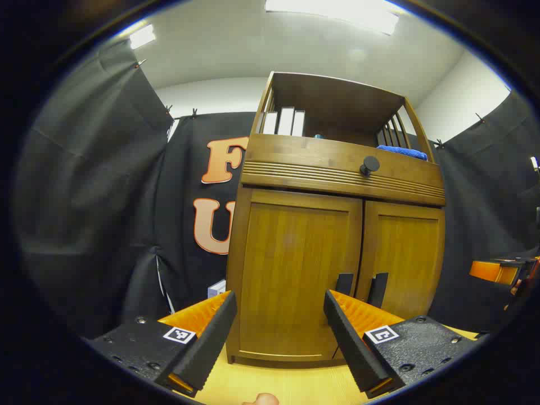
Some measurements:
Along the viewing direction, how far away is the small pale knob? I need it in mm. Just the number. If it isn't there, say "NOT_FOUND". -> NOT_FOUND
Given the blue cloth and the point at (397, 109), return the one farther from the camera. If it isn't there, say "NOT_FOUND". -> point at (397, 109)
